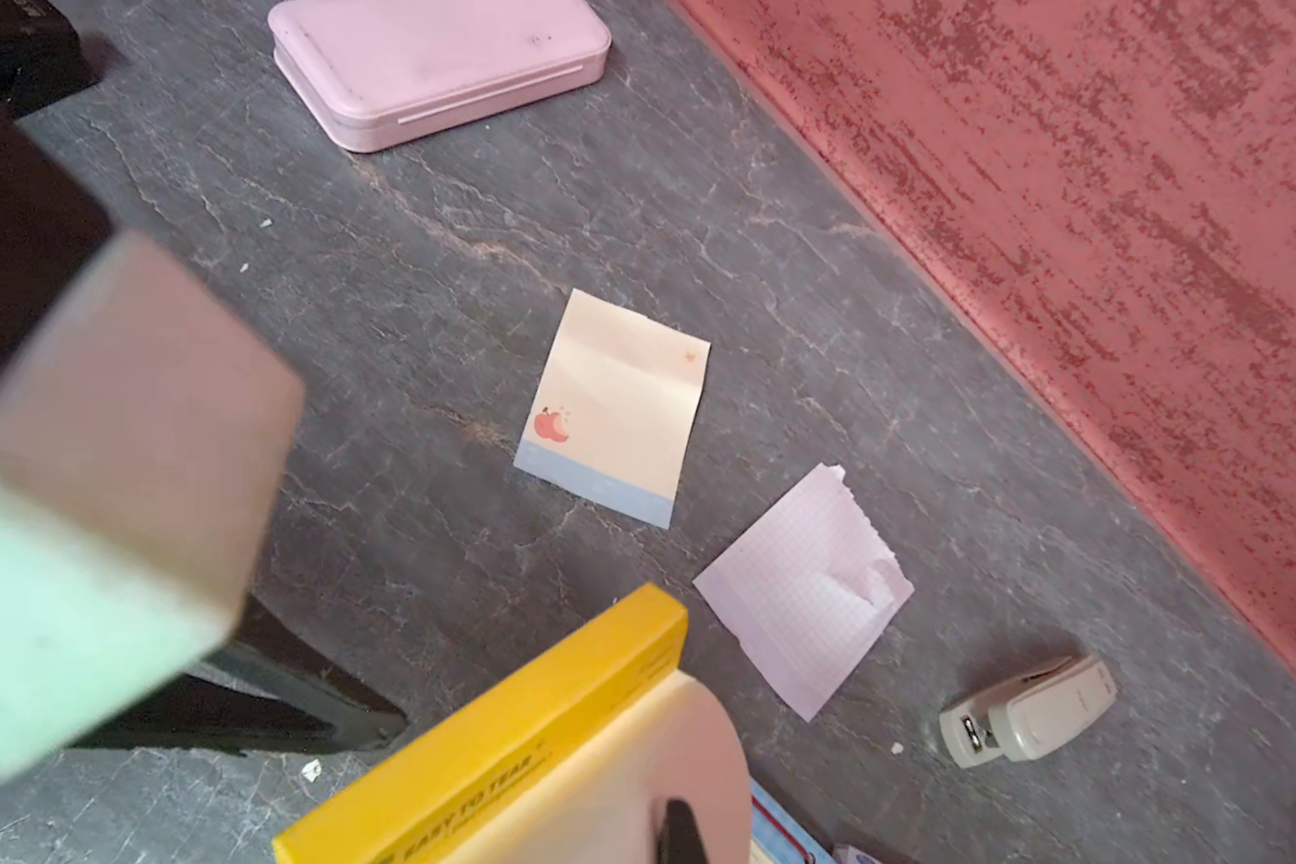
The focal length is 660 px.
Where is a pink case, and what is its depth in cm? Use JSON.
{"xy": [418, 54], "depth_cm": 39.0}
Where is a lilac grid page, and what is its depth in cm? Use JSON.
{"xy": [804, 589], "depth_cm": 36.6}
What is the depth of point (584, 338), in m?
0.386
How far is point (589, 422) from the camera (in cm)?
36.7
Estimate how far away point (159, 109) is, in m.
0.356
